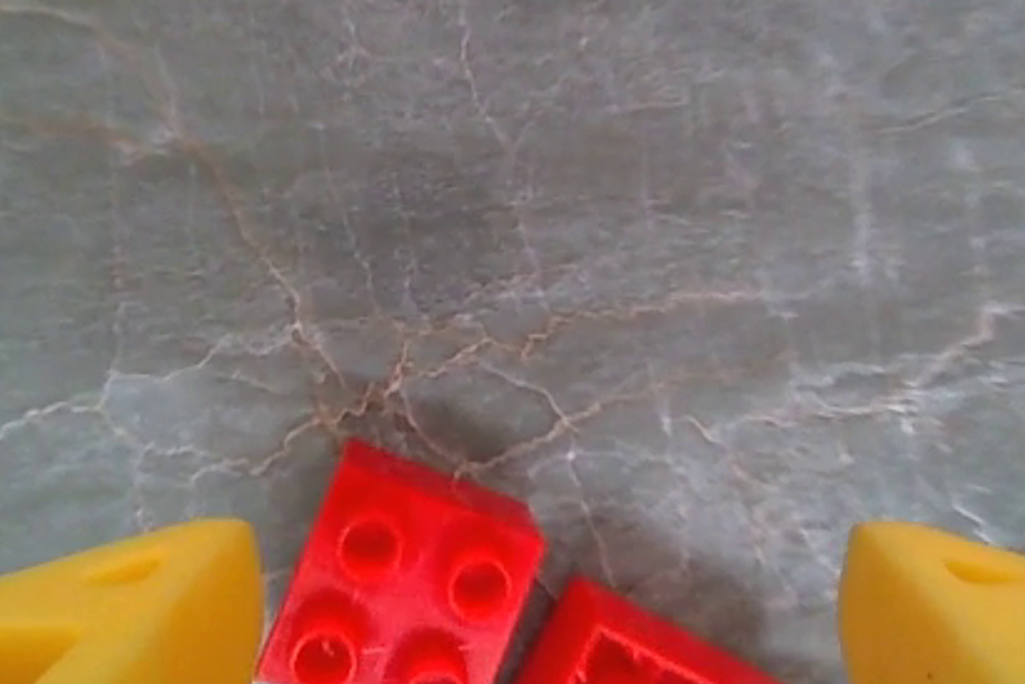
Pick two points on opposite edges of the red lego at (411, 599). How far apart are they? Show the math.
True size ≈ 3.1 cm
Edge pixels: (302, 556), (509, 637)
Apparent size = √((509 − 302)² + (637 − 556)²) = 222 px
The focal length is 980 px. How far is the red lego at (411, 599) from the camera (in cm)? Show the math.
Depth = focal length × true size ÷ apparent size = 980 × 3.1 ÷ 222 = 13.7 cm
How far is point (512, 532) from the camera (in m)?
0.138
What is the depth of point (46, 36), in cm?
15.0
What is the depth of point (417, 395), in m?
0.156
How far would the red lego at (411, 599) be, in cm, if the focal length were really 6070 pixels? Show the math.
Depth = focal length × true size ÷ apparent size = 6070 × 3.1 ÷ 222 = 84.8 cm
